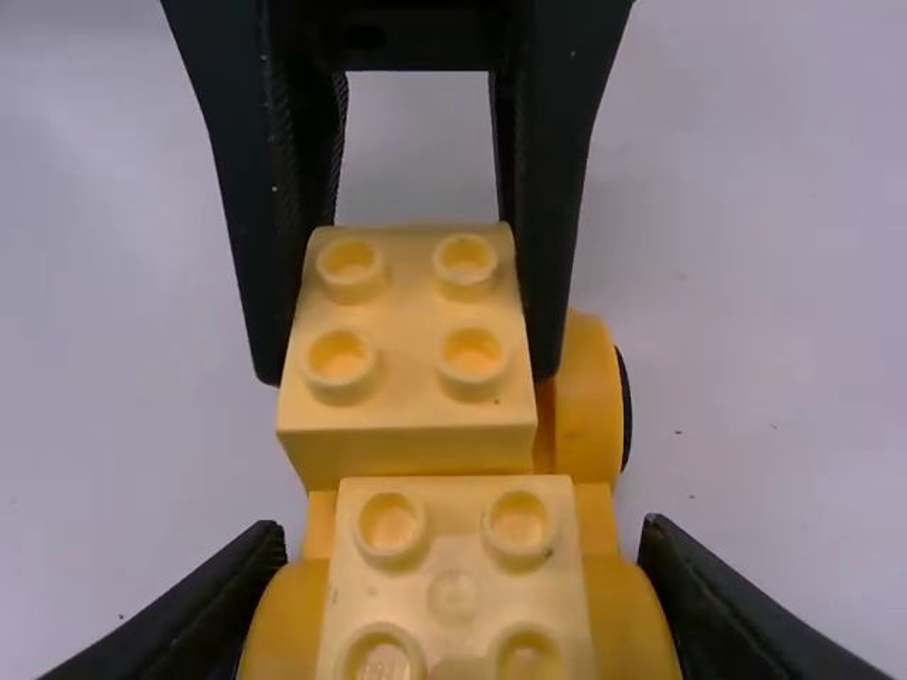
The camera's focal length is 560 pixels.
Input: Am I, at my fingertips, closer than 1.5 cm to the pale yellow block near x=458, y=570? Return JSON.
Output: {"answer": false}
